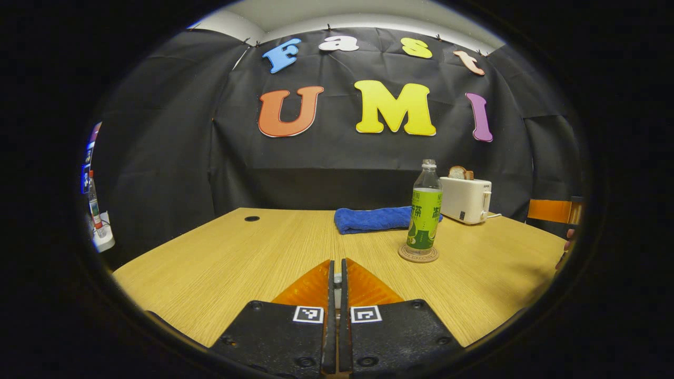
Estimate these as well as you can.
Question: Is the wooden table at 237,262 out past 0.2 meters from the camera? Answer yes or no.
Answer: Yes.

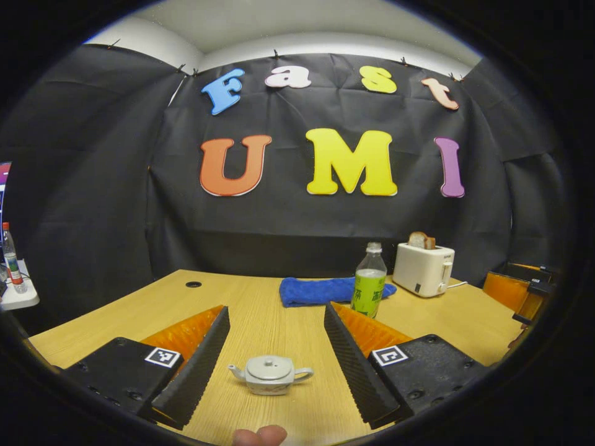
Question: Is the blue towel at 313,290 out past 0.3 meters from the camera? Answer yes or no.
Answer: Yes.

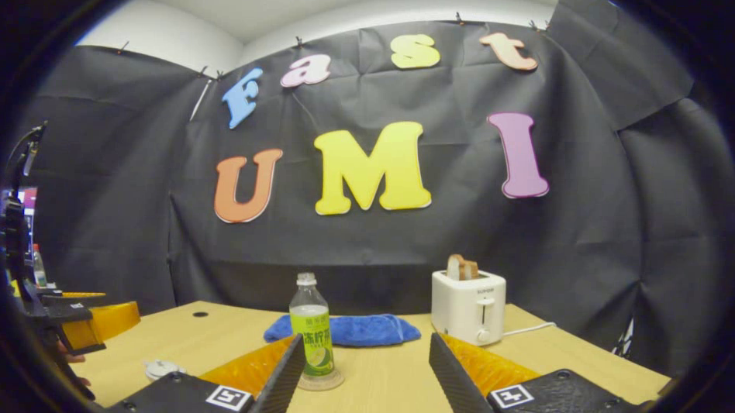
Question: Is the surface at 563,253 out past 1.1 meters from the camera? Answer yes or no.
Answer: No.

